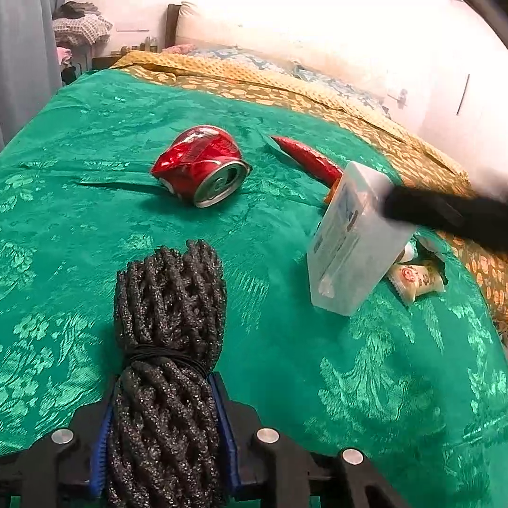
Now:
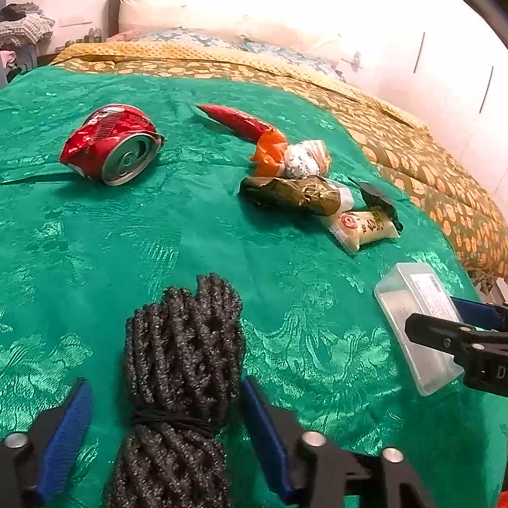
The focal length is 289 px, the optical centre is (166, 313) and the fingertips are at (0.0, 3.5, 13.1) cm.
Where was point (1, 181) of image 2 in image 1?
[78, 180]
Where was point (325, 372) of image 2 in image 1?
[383, 413]
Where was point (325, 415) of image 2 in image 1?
[382, 451]
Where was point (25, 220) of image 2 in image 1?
[109, 228]
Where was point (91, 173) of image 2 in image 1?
[183, 192]
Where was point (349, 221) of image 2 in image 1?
[408, 275]
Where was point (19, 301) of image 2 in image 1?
[109, 313]
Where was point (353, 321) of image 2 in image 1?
[406, 368]
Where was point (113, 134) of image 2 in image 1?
[208, 156]
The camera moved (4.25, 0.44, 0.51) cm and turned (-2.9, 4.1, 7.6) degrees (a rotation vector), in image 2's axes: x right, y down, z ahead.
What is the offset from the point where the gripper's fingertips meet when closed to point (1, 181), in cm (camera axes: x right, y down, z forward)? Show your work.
Match in image 1: (78, 180)
Lens distortion: too large to triangulate
Depth ≈ 22.3 cm
Right of the camera ≈ -15.9 cm
Down from the camera ≈ -12.7 cm
From the fingertips = (right, down, depth) - fingertips = (-15.9, -12.7, 22.3) - (0.0, 3.5, 13.1) = (-15.9, -16.2, 9.2) cm
Would closing now pinch that exact spot? no
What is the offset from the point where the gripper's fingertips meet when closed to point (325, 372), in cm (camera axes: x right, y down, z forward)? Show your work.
Match in image 1: (383, 413)
Lens distortion: too large to triangulate
Depth ≈ 13.8 cm
Right of the camera ≈ 8.6 cm
Down from the camera ≈ 3.2 cm
From the fingertips = (right, down, depth) - fingertips = (8.6, 3.2, 13.8) - (0.0, 3.5, 13.1) = (8.6, -0.3, 0.7) cm
Would closing now pinch that exact spot? no
